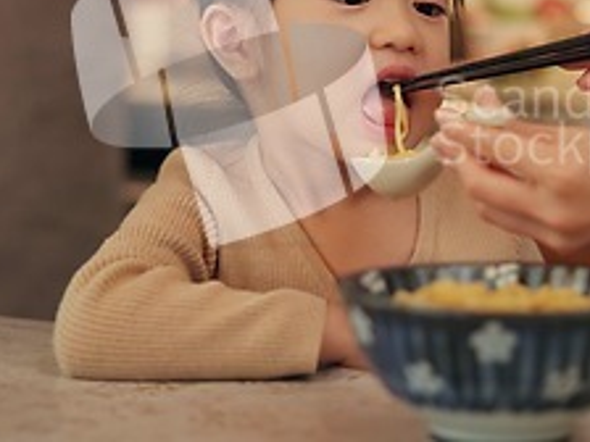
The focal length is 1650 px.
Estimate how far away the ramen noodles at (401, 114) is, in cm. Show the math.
Edge pixels: (399, 84), (401, 155)
Physical span ~ 5.4 cm
Span in the image = sqrt((401 - 399)**2 + (155 - 84)**2) = 71 px
Distance = focal length * physical span / span in the image = 1650 * 5.4 / 71 = 125.5 cm
